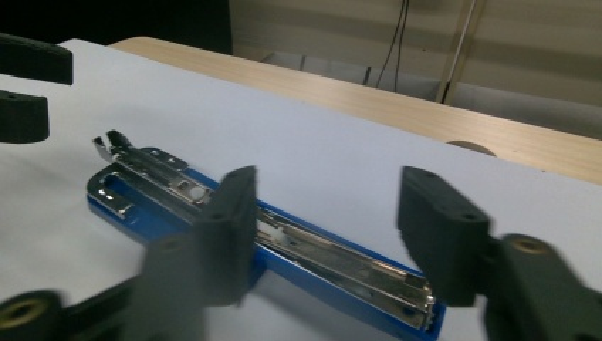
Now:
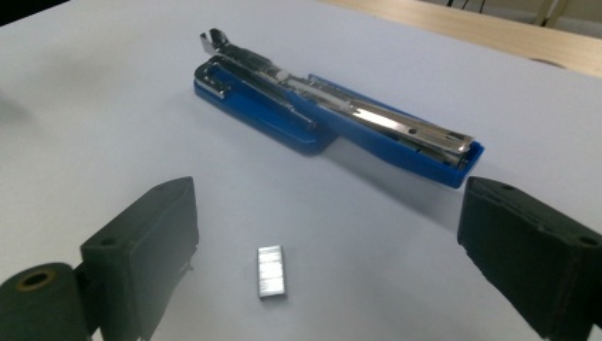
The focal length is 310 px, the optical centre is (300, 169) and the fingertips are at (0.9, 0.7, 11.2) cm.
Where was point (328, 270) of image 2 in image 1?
out of view
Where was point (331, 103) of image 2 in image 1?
[259, 231]
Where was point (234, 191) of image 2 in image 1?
out of view
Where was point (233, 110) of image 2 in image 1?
[137, 234]
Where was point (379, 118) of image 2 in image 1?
[320, 254]
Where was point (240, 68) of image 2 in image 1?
[146, 182]
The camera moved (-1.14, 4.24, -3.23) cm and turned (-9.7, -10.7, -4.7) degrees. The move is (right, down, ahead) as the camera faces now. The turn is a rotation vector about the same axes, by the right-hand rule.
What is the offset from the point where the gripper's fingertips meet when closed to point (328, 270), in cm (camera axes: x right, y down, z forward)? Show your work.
In image 1: out of view, so can't triangulate
Depth by eye ≈ 15.1 cm
Right of the camera = (x - centre x) · depth / focal length = (328 - 300) · 15.1 / 310 = 1.4 cm
Down from the camera = (y - centre y) · depth / focal length = (270 - 169) · 15.1 / 310 = 4.9 cm
From the fingertips = (right, down, depth) - fingertips = (1.4, 4.9, 15.1) - (0.9, 0.7, 11.2) = (0.5, 4.2, 3.9) cm
Would the fingertips close on that exact spot? no
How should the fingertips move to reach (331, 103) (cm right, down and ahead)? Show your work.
In image 1: (259, 231)
Lens distortion: small
Corrected for the turn = (259, 231) rotated by (9.7, 10.7, 4.7) degrees = (315, 176)
Disparity in y = 176 - 103 = 73 px
Pixels from centre = 176 - 169 = 7 px
Depth = (focal length · move down - pixels from centre · move ahead) / disparity = (310 · 4.24 - 7 · (-3.23)) / 73 = (1314.4 - (-22.61)) / 73 = 1337.01 / 73 = 18.3 cm
Right of the camera = (x - centre x) · depth / focal length = (331 - 300) · 18.3 / 310 = 1.8 cm
Down from the camera = (y - centre y) · depth / focal length = (103 - 169) · 18.3 / 310 = -3.9 cm
From the fingertips = (right, down, depth) - fingertips = (1.8, -3.9, 18.3) - (0.9, 0.7, 11.2) = (0.9, -4.6, 7.1) cm
Would the fingertips close on that exact spot? no
